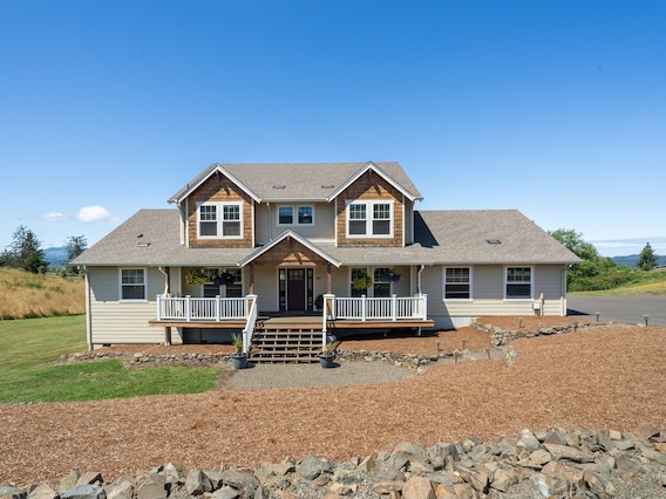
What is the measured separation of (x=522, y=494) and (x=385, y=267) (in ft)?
42.6

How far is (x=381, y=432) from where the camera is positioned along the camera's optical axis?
257 inches

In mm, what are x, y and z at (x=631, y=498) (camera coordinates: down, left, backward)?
(3478, -4157, -5352)

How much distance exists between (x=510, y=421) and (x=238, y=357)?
9.20 metres

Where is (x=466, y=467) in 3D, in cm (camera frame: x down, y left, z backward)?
(324, -196, -559)

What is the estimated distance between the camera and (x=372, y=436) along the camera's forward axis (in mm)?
6415

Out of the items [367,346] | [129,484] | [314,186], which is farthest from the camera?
[314,186]

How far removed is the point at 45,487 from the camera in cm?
494

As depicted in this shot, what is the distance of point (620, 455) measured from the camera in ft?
19.7

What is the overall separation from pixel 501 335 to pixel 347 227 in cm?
806

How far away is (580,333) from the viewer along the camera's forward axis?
1444cm

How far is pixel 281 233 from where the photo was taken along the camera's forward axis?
1671 cm

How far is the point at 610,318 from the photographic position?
19920mm

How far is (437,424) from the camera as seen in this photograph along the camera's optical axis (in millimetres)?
6846

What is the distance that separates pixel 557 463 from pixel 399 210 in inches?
530

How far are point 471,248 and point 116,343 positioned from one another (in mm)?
17534

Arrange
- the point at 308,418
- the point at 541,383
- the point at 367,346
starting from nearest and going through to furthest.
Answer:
the point at 308,418 < the point at 541,383 < the point at 367,346

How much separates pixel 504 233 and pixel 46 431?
19.7 m

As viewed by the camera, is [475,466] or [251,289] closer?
[475,466]

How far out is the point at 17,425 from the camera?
7.01 m

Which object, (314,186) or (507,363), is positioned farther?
(314,186)

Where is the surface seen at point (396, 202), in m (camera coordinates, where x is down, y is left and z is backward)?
(-2.29, -3.06, -18.11)

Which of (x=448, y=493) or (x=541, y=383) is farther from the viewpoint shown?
(x=541, y=383)
